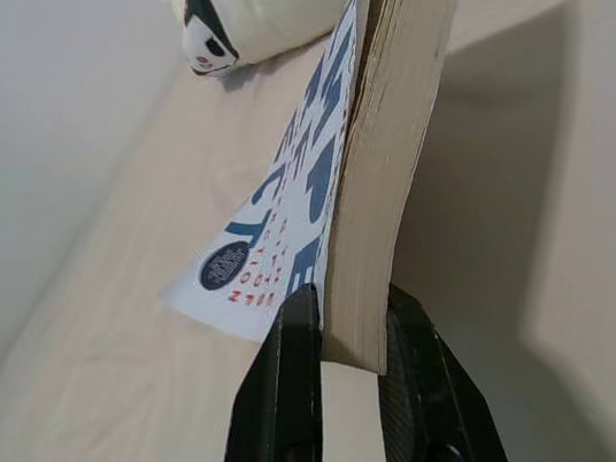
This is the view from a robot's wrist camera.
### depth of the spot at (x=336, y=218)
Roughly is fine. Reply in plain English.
The camera is separated from the spot at (x=336, y=218) by 10 cm.

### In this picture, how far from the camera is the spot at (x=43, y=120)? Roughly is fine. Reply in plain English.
By my estimate, the spot at (x=43, y=120) is 83 cm from the camera.

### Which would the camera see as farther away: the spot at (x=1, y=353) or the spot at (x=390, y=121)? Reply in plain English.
From the camera's viewpoint, the farther of the spot at (x=1, y=353) and the spot at (x=390, y=121) is the spot at (x=1, y=353).

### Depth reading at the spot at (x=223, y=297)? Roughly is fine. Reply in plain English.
Measured from the camera, the spot at (x=223, y=297) is 22 cm away.

